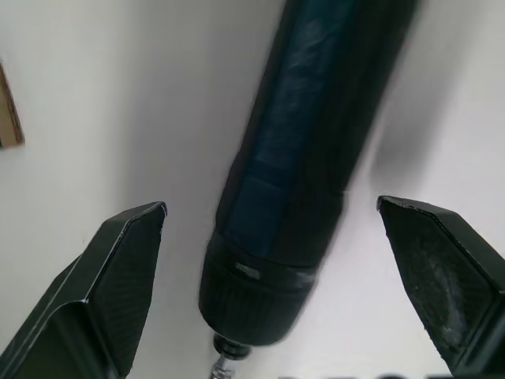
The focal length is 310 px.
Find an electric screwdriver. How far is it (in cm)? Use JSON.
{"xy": [335, 47], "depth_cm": 7.9}
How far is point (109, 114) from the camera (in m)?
0.14
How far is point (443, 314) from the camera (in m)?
0.07
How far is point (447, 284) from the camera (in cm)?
6.8
